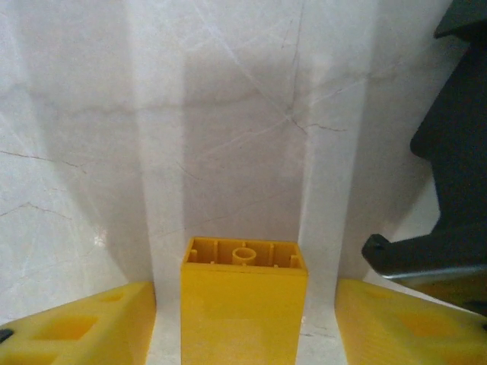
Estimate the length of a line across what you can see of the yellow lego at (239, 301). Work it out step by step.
Real size ≈ 3.1 cm
Edges: (181, 301), (303, 301)
Size in the image = 303 - 181 = 122 px
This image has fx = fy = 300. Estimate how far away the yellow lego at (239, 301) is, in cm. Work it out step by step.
Distance = focal length * real size / size in the image = 300 * 3.1 / 122 = 7.6 cm
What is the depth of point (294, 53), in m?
0.073
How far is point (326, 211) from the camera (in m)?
0.085
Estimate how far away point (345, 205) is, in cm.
8.4
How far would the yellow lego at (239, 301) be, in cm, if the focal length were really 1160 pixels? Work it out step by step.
Distance = focal length * real size / size in the image = 1160 * 3.1 / 122 = 29.5 cm
